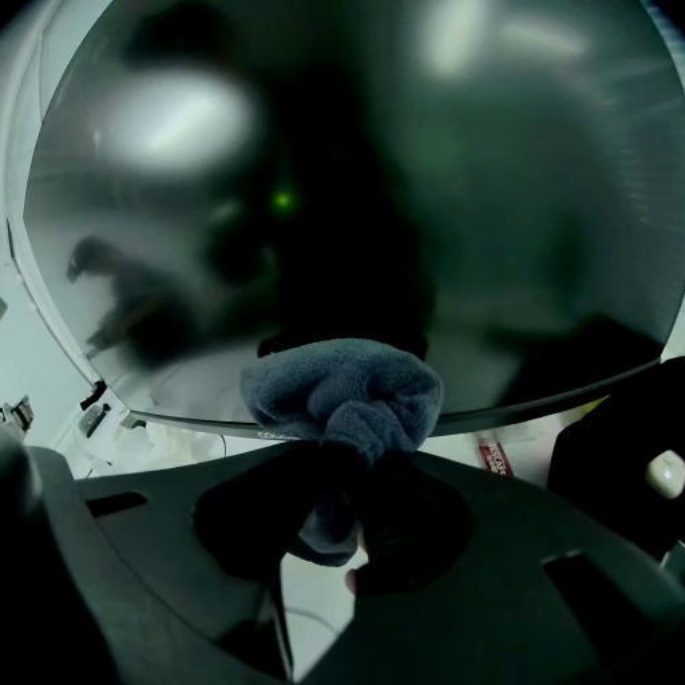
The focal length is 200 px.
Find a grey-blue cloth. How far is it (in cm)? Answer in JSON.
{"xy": [365, 396], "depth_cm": 8.2}
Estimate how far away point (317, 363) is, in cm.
8.6
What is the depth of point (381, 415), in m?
0.074
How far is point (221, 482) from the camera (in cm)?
4.3
